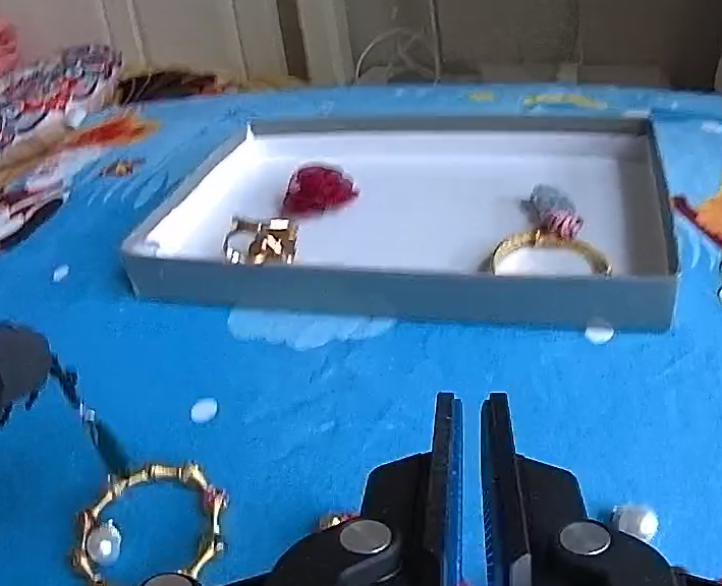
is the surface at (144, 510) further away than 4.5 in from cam yes
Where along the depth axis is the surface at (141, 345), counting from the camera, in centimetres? 32.8 cm
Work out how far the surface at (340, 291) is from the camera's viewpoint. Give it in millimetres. 303 mm
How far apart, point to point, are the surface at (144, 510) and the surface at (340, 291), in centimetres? 13.8 cm
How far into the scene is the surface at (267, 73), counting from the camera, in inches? 43.6 in
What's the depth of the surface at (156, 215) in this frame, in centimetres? 37.1 cm
